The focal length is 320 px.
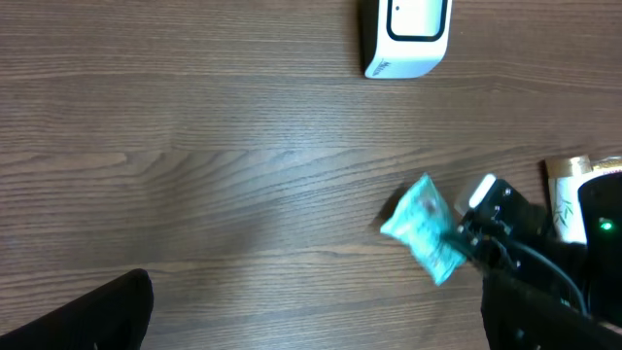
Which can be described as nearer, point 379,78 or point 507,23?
point 379,78

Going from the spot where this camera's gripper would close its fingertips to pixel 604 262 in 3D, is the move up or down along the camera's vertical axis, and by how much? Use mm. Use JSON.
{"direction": "down", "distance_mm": 30}

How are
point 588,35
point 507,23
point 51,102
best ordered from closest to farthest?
point 51,102, point 507,23, point 588,35

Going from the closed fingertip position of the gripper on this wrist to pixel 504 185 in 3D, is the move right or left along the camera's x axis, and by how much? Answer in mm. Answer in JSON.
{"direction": "right", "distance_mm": 178}

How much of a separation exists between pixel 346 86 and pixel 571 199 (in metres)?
0.345

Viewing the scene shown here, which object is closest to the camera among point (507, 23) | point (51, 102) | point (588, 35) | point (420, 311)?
point (51, 102)

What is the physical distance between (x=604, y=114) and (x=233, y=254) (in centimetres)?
59.8

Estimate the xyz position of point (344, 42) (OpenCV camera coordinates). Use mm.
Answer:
(40, -173, 407)

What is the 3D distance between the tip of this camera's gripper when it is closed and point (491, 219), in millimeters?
248

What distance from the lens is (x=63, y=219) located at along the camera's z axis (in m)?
0.332

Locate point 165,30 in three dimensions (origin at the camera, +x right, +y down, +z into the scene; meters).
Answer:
(-0.170, -0.168, 0.361)

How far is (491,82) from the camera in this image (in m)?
0.452

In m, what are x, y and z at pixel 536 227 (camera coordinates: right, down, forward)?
(0.218, 0.050, 0.304)

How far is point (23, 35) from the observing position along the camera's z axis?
1.087 feet

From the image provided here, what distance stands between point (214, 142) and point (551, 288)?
36.2 centimetres

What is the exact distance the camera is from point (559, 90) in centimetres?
47.7

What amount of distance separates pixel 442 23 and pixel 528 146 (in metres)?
0.238

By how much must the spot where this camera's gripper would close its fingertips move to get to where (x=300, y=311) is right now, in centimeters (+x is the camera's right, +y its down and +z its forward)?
(-1.4, 13.1, 28.6)

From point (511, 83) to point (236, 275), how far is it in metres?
0.466

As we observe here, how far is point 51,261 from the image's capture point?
328 millimetres

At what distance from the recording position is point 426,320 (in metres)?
0.416

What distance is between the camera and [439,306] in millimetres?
421

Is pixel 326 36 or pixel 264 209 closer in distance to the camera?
pixel 264 209

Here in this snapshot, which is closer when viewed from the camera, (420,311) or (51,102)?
(51,102)

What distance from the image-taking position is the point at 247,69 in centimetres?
37.9

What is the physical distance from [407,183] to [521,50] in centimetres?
27.4

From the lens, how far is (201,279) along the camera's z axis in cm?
35.9
